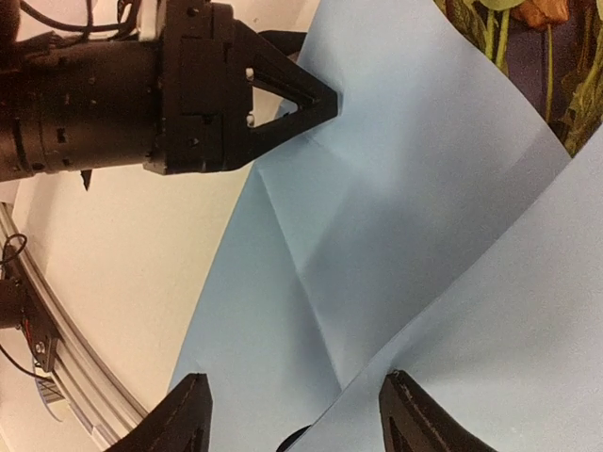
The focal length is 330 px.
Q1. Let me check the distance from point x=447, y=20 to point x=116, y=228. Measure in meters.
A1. Approx. 0.295 meters

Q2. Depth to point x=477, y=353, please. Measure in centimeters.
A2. Approx. 11.1 centimeters

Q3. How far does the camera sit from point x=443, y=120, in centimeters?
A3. Approx. 15.5 centimeters

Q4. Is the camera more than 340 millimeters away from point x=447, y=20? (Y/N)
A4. N

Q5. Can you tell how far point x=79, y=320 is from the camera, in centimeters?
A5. Approx. 27.7 centimeters

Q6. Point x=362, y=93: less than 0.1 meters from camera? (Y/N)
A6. N

